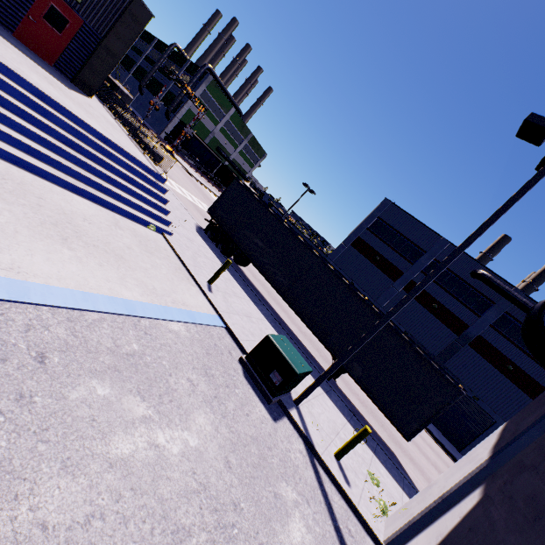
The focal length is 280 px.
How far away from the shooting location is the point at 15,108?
7.51m

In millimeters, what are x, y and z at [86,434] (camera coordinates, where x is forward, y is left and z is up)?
(3484, 2312, -2014)

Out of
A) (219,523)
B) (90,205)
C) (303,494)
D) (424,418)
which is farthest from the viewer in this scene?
(424,418)

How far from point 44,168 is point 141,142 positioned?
286 inches

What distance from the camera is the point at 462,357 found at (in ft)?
90.1

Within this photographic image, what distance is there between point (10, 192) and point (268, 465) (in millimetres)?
7862

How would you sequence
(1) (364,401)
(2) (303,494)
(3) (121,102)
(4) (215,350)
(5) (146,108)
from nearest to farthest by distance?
(2) (303,494) < (4) (215,350) < (1) (364,401) < (3) (121,102) < (5) (146,108)

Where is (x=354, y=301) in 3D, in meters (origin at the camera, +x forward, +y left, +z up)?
(12.38, -3.64, -1.31)

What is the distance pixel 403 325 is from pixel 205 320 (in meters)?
27.7

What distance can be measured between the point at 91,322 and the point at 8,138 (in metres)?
5.81

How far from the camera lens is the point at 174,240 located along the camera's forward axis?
11.6 m

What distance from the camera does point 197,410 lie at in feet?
17.1

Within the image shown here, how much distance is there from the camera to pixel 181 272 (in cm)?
978

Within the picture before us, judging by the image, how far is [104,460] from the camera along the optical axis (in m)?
3.41

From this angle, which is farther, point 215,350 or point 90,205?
point 90,205

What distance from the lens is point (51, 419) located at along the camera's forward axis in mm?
3325

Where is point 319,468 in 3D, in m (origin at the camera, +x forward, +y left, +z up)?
(6.75, -1.14, -4.75)

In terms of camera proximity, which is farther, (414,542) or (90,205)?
(90,205)

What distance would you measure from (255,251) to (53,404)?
12167mm

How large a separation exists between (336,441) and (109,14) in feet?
64.7

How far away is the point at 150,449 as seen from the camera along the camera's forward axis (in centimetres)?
394

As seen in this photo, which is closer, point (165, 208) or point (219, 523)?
point (219, 523)

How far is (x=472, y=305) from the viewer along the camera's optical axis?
28.2 meters
